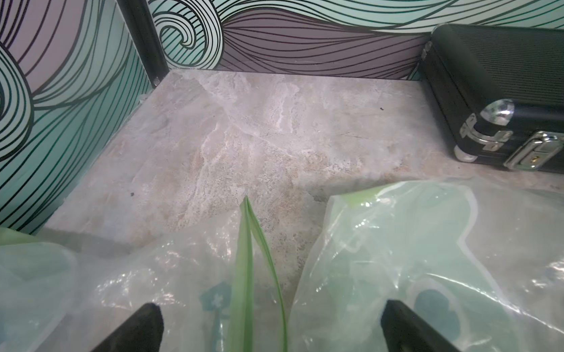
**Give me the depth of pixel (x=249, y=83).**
36.2 cm

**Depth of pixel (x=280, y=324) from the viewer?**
15.1 cm

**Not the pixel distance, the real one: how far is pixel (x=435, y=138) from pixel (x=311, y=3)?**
25.1 cm

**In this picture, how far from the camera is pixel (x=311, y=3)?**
34.2 cm

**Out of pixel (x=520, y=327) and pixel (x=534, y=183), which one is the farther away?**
pixel (x=534, y=183)

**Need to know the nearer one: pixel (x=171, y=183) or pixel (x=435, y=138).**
pixel (x=171, y=183)

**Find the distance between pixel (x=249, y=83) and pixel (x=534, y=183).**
35.5 cm

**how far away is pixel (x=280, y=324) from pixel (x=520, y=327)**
15.7 cm

